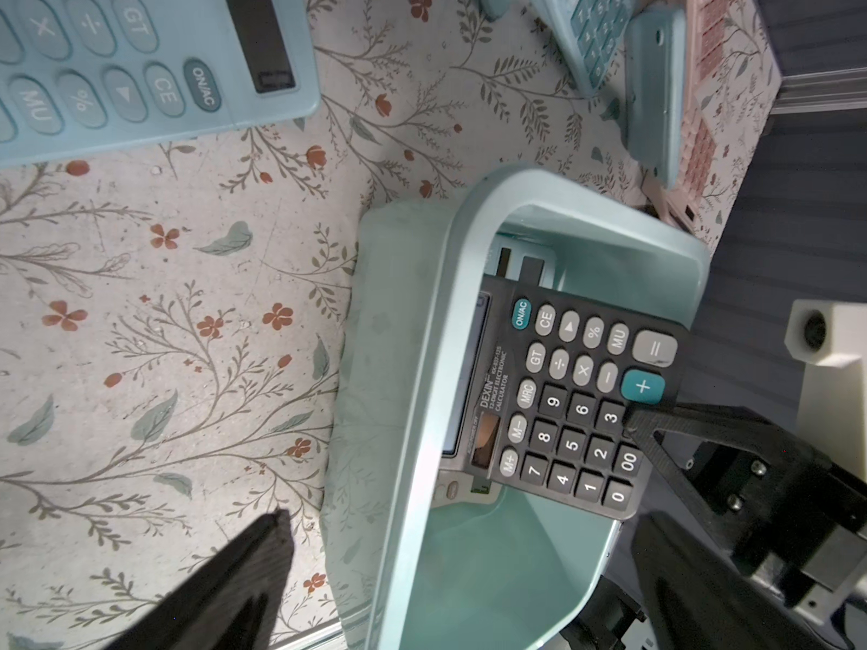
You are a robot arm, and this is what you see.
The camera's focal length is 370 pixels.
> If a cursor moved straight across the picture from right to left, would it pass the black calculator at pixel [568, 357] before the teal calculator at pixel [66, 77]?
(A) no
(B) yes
B
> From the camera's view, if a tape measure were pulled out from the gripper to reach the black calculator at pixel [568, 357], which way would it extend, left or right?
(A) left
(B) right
B
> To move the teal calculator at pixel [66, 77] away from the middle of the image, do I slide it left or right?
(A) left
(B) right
A
